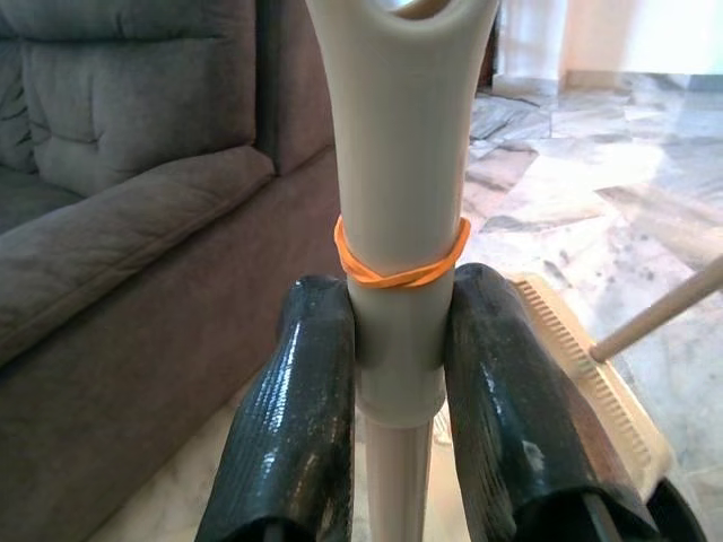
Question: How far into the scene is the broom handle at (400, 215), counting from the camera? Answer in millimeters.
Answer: That's 70 mm.

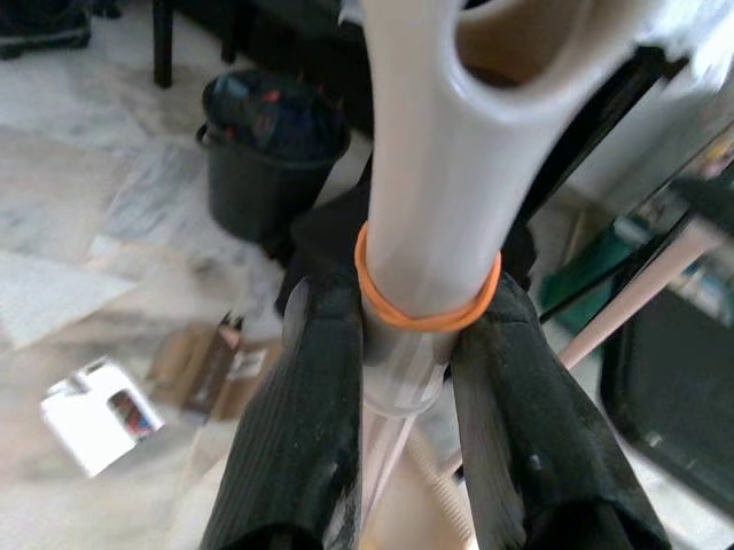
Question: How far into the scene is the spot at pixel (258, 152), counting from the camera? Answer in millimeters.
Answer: That's 838 mm.

